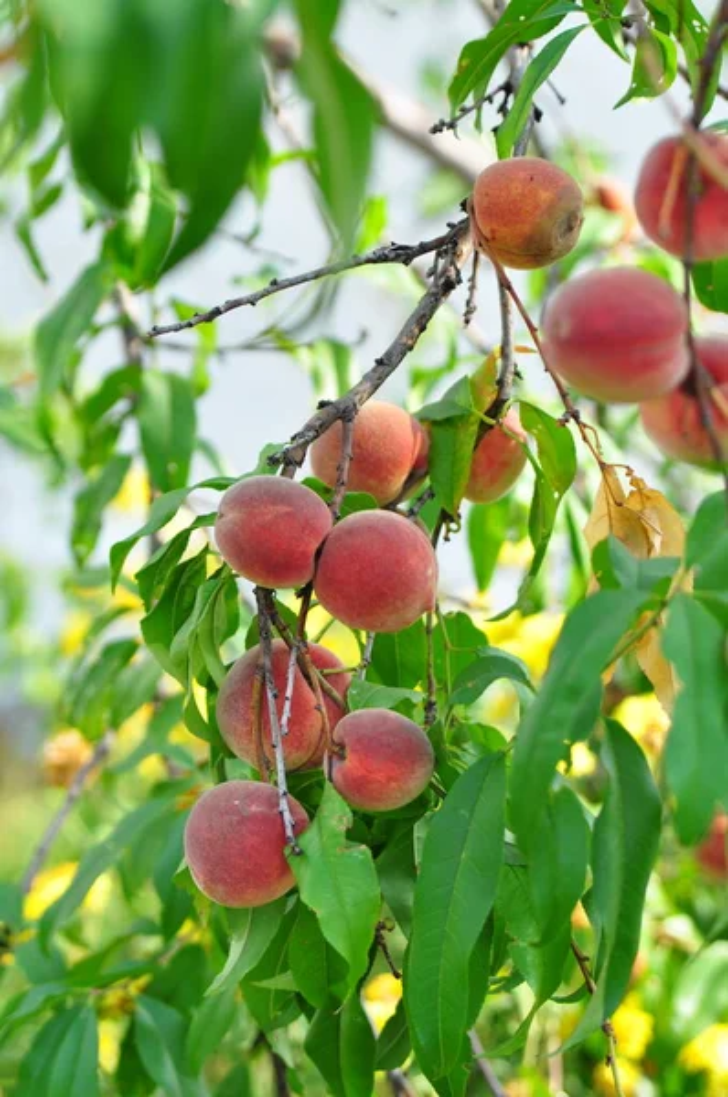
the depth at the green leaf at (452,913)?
The green leaf at (452,913) sits about 88.6 cm away.
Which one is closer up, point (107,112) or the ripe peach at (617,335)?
Point (107,112) is in front.
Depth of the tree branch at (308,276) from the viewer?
Roughly 99.5 cm from the viewpoint.
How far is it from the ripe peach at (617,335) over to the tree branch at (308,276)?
The distance is about 21.7 cm.
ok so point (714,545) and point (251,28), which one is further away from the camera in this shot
Point (714,545), it's more distant.
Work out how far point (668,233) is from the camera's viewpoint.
Maybe 85.8 cm.
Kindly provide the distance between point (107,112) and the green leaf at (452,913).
They're about 39.8 cm apart.
